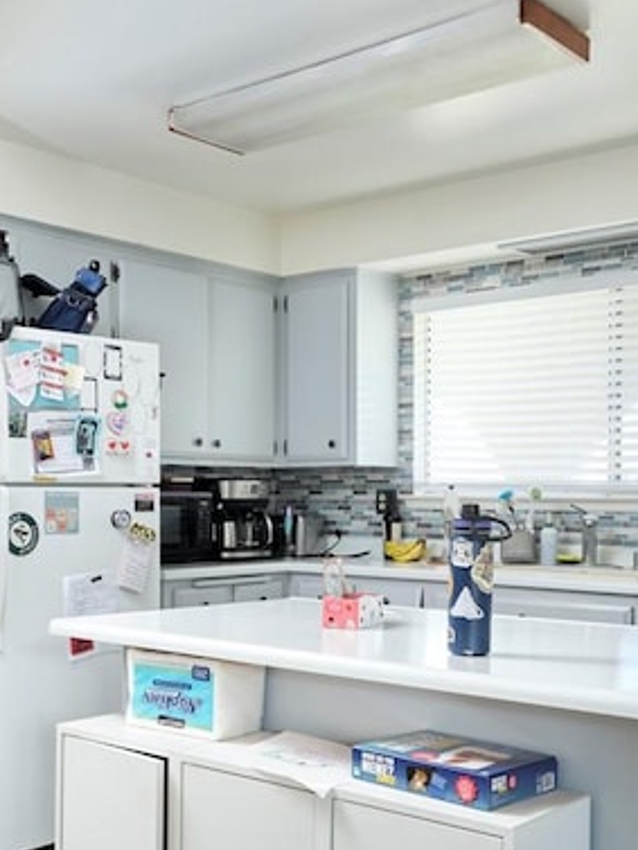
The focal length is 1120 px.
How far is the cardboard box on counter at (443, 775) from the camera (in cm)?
186.8
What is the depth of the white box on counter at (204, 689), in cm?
231.1
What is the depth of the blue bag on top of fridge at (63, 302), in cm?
395.5
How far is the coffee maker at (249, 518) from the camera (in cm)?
508.2
